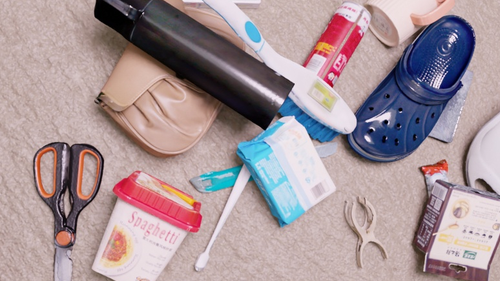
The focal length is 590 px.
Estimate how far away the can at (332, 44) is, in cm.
85.0
